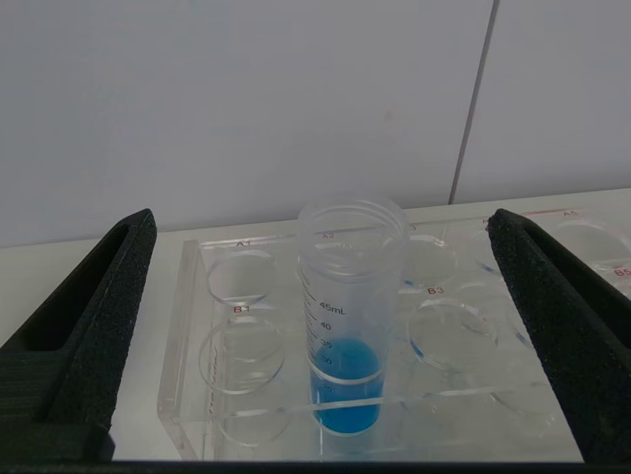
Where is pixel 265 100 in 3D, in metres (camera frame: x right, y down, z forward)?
(-0.031, -0.084, 0.260)

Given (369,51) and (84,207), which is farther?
(84,207)

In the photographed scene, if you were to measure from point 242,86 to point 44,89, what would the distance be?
11.7 centimetres

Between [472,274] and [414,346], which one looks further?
[472,274]

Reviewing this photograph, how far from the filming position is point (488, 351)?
20.7 centimetres

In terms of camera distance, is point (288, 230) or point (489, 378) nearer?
point (489, 378)

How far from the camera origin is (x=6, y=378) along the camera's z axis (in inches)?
2.50

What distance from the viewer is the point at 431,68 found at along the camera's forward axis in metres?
0.260

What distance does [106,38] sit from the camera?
0.223 meters

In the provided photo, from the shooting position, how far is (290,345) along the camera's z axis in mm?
208

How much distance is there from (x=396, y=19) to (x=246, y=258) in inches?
6.19

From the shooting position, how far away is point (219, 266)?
235 mm

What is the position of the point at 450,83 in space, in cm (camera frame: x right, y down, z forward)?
(8.4, -9.6, 26.9)

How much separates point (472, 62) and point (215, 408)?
241 millimetres

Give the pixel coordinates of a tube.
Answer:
[350,315]

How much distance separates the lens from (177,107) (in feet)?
0.837

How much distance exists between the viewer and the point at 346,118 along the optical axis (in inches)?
10.85

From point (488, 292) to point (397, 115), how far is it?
0.124 metres
